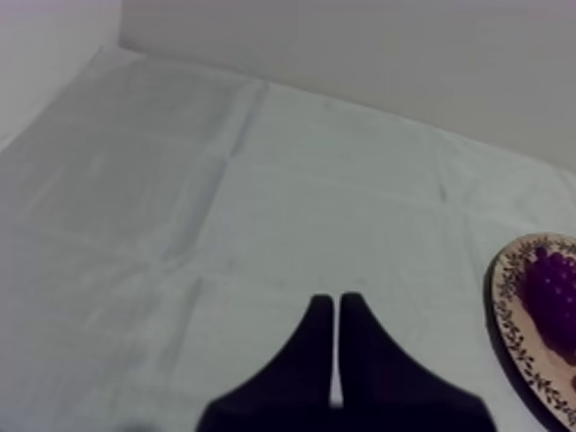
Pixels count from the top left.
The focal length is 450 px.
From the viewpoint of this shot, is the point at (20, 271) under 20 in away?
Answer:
Yes
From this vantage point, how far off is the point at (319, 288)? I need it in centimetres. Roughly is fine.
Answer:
About 38 cm
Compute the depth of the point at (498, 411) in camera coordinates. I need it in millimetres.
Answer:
About 308 mm
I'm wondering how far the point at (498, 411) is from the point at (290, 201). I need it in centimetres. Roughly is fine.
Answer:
About 29 cm
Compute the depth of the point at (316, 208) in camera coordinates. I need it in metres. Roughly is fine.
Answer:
About 0.46 m
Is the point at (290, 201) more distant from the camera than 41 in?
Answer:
No
